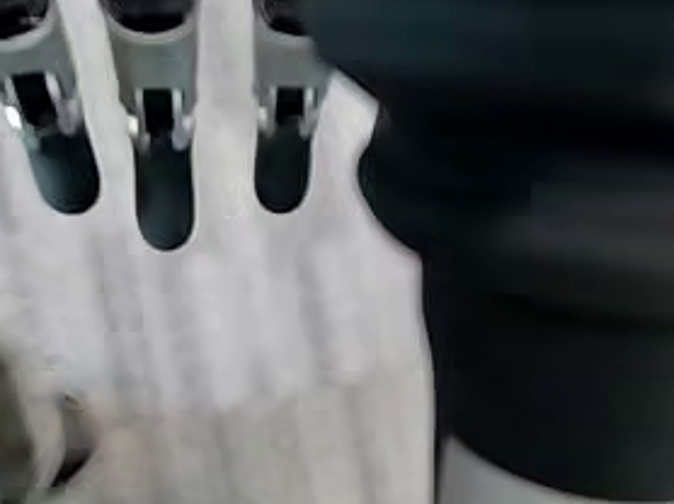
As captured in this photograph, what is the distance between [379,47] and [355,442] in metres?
0.488

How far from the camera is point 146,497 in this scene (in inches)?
17.14

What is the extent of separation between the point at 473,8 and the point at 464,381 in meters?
0.028

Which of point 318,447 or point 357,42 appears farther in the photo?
point 318,447

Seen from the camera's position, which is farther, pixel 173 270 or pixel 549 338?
pixel 173 270

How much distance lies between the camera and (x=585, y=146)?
0.051 m

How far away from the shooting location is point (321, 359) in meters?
0.521

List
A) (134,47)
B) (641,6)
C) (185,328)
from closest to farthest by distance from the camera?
(641,6) → (134,47) → (185,328)

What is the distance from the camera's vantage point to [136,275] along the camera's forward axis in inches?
18.33

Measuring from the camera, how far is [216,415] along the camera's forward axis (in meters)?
0.471

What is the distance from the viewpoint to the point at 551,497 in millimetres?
61

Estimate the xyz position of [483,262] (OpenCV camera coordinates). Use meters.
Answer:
(0.011, 0.001, 0.055)

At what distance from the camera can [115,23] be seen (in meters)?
0.127

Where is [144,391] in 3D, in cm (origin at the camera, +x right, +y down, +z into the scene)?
(-12.2, 8.8, 45.0)

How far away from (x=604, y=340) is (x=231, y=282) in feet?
1.492

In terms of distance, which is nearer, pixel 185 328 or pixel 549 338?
pixel 549 338

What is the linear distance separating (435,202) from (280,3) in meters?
0.070

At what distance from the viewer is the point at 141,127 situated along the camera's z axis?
15.7 cm

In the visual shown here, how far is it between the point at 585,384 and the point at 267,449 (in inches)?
17.73

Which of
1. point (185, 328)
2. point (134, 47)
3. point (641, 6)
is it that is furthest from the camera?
point (185, 328)

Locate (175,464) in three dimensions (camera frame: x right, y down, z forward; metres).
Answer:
(-0.102, 0.135, 0.450)

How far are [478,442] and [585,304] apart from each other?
0.056 feet

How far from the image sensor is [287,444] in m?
0.492
